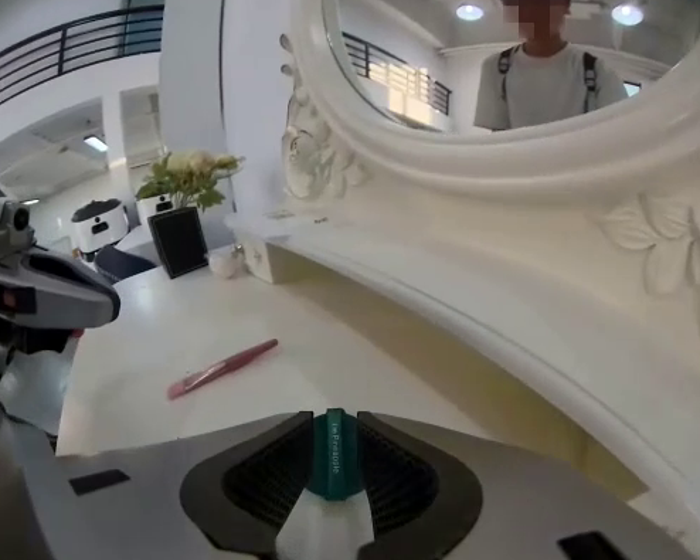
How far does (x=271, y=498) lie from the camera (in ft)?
0.175

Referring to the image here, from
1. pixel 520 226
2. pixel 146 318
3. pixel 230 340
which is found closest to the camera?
pixel 520 226

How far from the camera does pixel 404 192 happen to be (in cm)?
22.4

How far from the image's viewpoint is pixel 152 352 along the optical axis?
6.96 inches

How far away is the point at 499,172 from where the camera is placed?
0.137 m

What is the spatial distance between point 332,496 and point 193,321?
250 mm

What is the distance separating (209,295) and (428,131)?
341 mm

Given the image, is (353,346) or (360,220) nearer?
(353,346)

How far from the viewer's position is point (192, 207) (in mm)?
344

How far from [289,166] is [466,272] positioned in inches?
14.02

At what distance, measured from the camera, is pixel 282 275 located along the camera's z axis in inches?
12.25

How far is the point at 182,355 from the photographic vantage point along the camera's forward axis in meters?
0.177

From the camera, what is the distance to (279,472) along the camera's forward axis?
61 millimetres

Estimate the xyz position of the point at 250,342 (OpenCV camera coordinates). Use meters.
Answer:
(-0.102, 0.062, 0.199)

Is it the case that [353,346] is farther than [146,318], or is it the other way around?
[146,318]

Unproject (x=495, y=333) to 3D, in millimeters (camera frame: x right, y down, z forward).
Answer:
(64, 22, 82)

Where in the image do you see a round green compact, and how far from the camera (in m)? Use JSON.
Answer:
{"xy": [335, 460], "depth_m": 0.102}

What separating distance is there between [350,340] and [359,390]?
0.058 m
